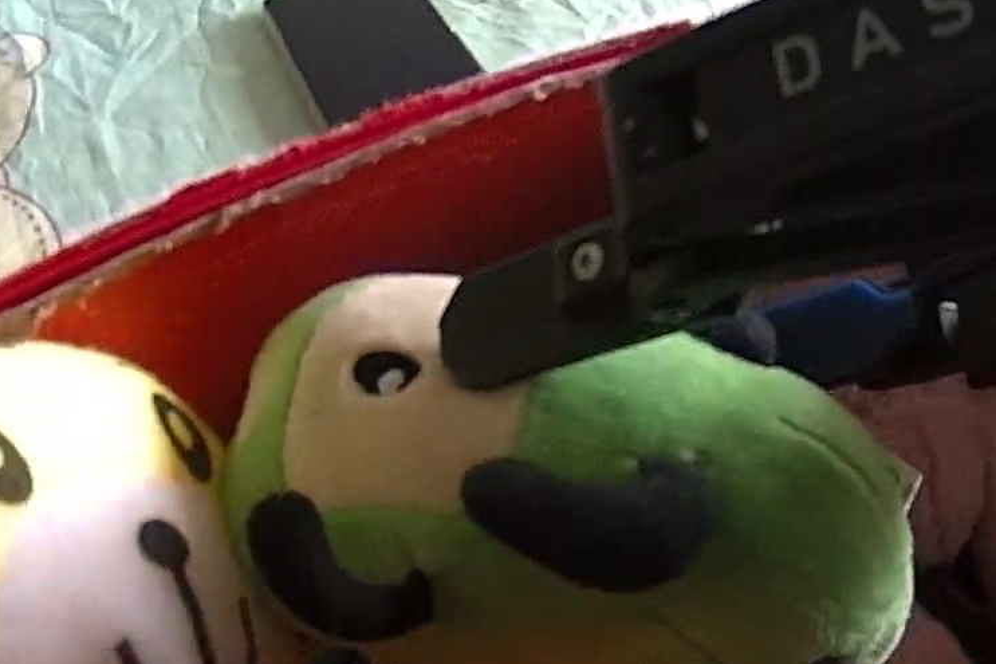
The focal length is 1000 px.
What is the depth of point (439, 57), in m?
0.41
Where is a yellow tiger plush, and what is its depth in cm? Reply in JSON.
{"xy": [16, 556], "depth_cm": 12.6}
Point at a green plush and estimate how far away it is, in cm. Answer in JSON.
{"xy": [687, 502], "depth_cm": 14.8}
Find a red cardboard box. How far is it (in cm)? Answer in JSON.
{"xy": [351, 180], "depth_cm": 20.9}
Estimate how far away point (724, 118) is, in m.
0.09
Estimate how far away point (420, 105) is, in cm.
21.4
